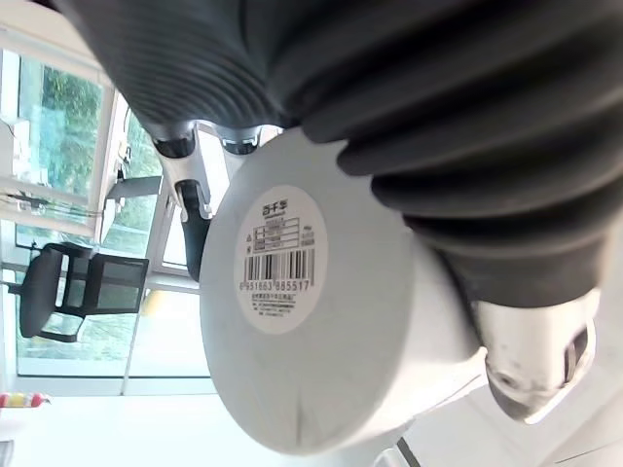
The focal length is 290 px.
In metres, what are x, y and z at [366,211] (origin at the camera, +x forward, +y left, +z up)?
(0.071, -0.011, 0.007)

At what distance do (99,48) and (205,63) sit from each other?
0.94 inches

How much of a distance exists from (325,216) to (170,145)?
71 millimetres

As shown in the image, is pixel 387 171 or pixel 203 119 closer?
pixel 387 171

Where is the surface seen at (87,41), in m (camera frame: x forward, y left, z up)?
(0.068, 0.054, 0.046)

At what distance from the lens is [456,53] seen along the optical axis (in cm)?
4.7

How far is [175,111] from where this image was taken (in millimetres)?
89

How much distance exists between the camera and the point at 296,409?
0.265 ft

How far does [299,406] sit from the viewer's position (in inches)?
3.15

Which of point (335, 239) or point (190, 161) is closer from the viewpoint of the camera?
point (335, 239)

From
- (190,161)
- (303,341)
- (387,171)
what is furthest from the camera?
(190,161)

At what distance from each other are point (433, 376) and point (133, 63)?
103 millimetres

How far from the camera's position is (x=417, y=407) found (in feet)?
0.25

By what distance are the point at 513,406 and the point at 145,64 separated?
0.432 ft

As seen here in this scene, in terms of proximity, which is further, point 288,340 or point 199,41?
point 288,340

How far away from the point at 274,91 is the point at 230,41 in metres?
0.01

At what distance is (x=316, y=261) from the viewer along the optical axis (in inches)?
3.17

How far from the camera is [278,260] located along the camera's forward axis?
0.288 ft

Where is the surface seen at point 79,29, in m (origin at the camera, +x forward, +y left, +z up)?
(0.064, 0.053, 0.047)

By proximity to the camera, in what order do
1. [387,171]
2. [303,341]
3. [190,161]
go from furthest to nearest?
[190,161] → [303,341] → [387,171]

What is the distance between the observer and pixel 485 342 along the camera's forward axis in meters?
0.08

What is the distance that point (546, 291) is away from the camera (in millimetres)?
61
